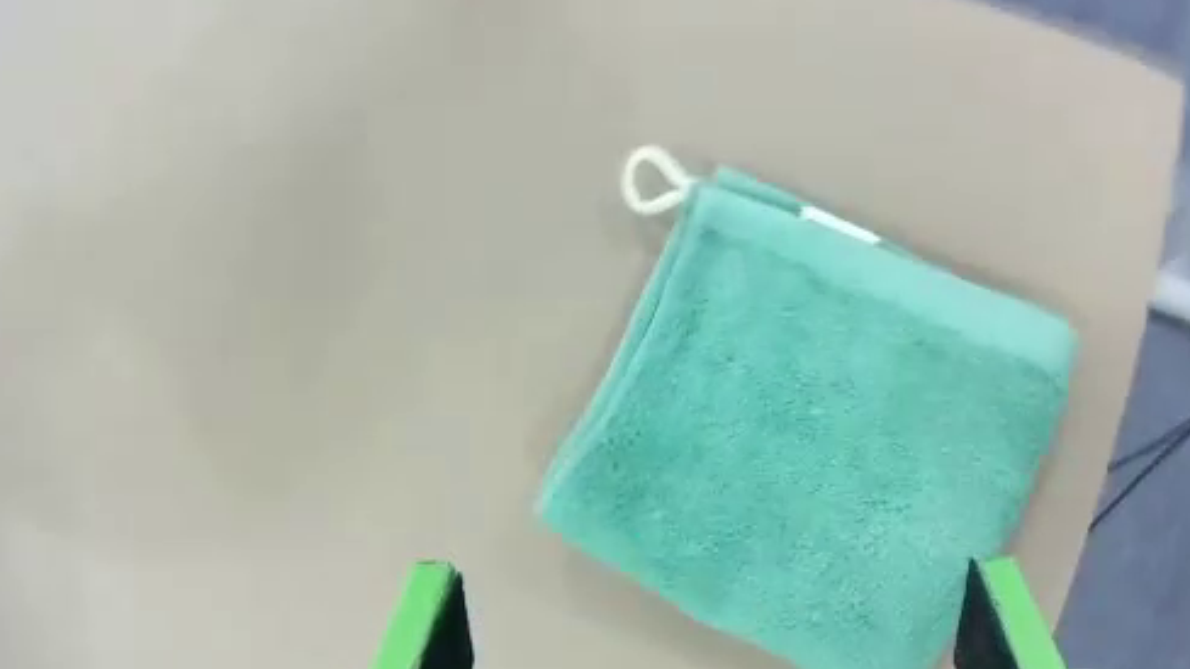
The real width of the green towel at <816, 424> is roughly 175 millimetres.
